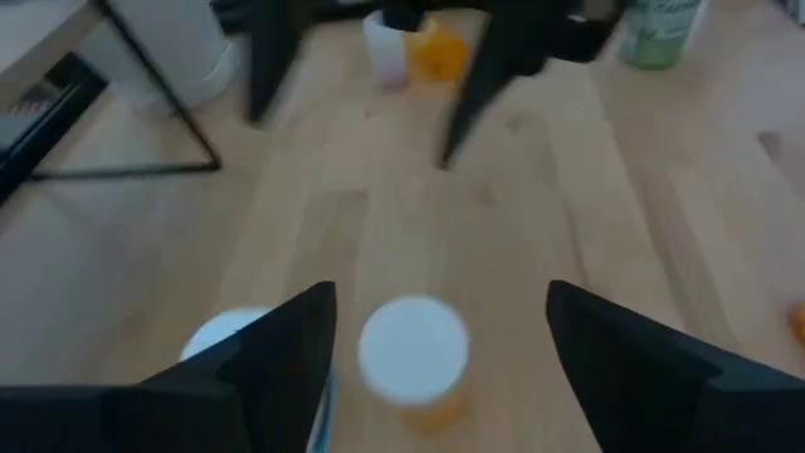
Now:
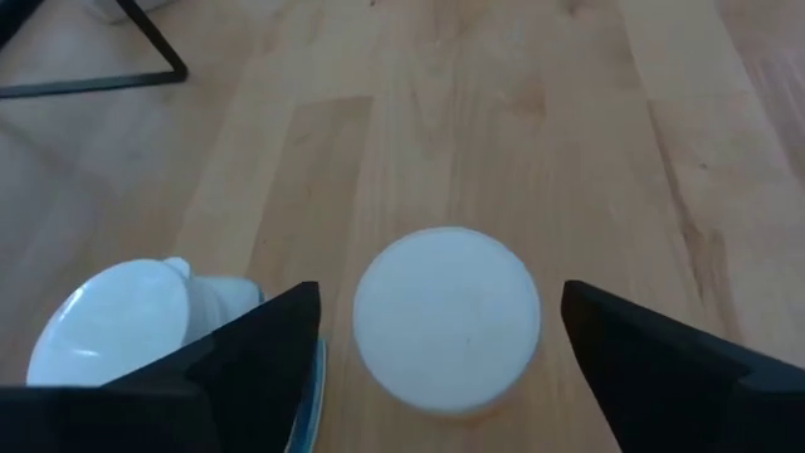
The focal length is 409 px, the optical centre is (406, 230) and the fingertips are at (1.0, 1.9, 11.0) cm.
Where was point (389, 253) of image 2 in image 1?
[378, 314]
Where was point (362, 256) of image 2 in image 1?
[361, 313]
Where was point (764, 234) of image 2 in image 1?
[637, 293]
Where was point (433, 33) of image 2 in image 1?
[415, 141]
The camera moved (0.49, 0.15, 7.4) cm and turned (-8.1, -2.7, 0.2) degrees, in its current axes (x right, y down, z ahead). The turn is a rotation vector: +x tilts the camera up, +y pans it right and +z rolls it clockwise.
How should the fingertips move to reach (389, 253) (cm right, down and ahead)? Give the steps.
Same point in image 1: (378, 314)
Lens distortion: small
Without the rotation = (378, 314) rotated by (8.1, 2.7, -0.2) degrees = (398, 255)
Parallax in x = 398 − 389 = 9 px, too small to triangulate
Depth ≈ 10.7 cm
Right of the camera = (x − centre x) × depth / focal length = (389 − 406) × 10.7 / 409 = -0.4 cm
Down from the camera = (y − centre y) × depth / focal length = (253 − 230) × 10.7 / 409 = 0.6 cm
From the fingertips = (right, down, depth) − fingertips = (-0.4, 0.6, 10.7) − (1.0, 1.9, 11.0) = (-1.4, -1.3, -0.3) cm
Would the fingertips close on that exact spot? maybe
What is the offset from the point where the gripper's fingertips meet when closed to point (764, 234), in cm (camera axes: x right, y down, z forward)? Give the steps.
Same point in image 1: (637, 293)
Lens distortion: small
Without the rotation = (637, 293) rotated by (8.1, 2.7, -0.2) degrees = (660, 235)
Parallax in x = 660 − 764 = -104 px
Pixels from centre = 660 − 406 = 254 px
Depth = (focal length × move right − pixels from centre × move ahead) / parallax = (409 × 0.49 − 254 × 7.4) / (-104) = (200.41 − 1879.6) / (-104) = -1679.19 / (-104) = 16.1 cm
Right of the camera ≈ 14.3 cm
Down from the camera ≈ 0.2 cm
From the fingertips = (right, down, depth) − fingertips = (14.3, 0.2, 16.1) − (1.0, 1.9, 11.0) = (13.3, -1.7, 5.1) cm
Would the fingertips close on that exact spot? no
